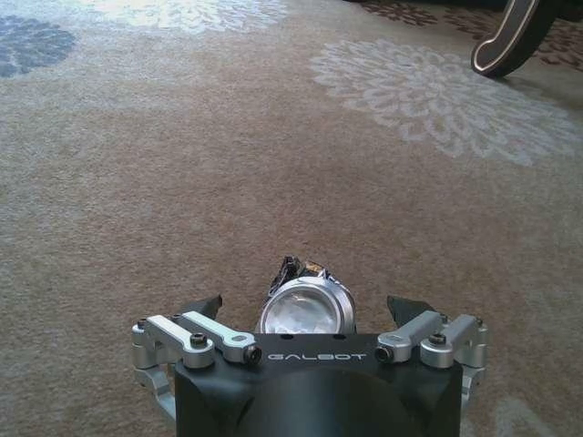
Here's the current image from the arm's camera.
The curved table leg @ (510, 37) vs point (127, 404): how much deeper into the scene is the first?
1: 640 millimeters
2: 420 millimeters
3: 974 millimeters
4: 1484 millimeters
2: 420 millimeters
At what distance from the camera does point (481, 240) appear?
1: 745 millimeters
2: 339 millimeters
2: 339 millimeters
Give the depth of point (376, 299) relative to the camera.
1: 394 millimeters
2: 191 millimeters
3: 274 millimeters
3: 274 millimeters
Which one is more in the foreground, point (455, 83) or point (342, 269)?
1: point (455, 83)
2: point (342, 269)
2: point (342, 269)
